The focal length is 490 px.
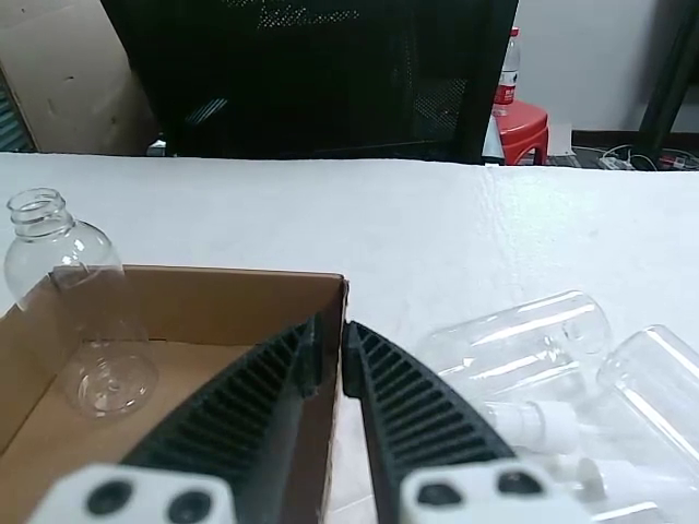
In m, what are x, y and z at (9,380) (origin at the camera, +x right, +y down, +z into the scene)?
(-0.159, 0.054, 0.223)

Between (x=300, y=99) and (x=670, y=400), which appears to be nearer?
(x=670, y=400)

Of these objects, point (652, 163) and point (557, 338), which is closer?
point (557, 338)

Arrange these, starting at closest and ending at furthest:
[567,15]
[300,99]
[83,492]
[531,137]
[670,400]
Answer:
[83,492]
[670,400]
[300,99]
[531,137]
[567,15]

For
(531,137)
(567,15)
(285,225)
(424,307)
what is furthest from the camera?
(567,15)

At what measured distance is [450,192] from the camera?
15.97 inches

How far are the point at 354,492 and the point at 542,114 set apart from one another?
140.8cm

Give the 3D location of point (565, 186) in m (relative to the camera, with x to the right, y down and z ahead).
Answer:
(0.171, -0.064, 0.411)

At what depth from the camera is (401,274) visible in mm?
323

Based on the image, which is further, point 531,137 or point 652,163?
point 652,163

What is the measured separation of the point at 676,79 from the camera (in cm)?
172.4

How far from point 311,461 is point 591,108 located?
6.810 ft

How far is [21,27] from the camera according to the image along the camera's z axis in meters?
0.989

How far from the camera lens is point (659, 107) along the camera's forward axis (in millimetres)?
1814

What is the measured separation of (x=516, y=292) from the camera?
1.013 ft

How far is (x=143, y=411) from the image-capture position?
9.38 inches

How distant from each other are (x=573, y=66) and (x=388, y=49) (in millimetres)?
1587

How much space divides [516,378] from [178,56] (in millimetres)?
518

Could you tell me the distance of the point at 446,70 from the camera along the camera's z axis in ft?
1.807

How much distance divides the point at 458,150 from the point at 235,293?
1.499ft

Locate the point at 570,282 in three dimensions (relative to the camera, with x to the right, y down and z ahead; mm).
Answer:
(135, 13, 317)

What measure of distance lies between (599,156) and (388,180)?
1806mm

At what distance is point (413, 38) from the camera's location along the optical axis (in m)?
0.522
